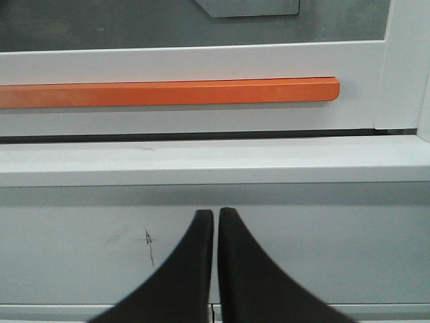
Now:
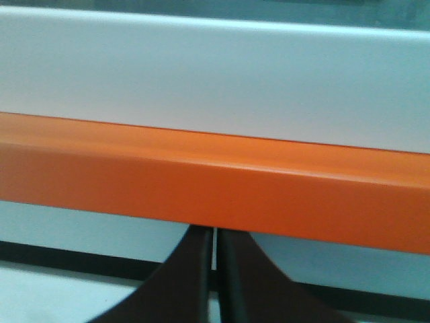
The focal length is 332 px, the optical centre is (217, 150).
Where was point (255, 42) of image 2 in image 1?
[183, 50]
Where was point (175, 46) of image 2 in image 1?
[162, 53]
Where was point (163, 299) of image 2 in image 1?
on the gripper
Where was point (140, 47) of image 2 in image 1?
[152, 54]
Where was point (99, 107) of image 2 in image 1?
[139, 73]
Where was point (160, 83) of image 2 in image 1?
[158, 64]
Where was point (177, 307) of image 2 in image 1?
on the gripper
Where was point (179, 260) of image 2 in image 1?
on the gripper
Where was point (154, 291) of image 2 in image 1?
on the gripper
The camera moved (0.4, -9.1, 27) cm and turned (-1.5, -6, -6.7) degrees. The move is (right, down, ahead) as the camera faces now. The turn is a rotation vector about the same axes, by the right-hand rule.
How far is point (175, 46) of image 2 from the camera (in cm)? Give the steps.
In image 1: (162, 53)
Lens distortion: small
Without the rotation = (162, 53) rotated by (1.5, 6, 6.7) degrees = (209, 41)
Parallax in x = 209 - 175 = 34 px
Pixels from centre = 209 - 217 = -8 px
Depth = (focal length × move right - pixels from centre × move ahead) / parallax = (332 × 0.4 - (-8) × 27) / 34 = (132.8 - (-216)) / 34 = 348.8 / 34 = 10.3 cm
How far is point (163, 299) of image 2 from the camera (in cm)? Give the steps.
In image 1: it moves with the camera, so can't triangulate
Depth ≈ 6.6 cm
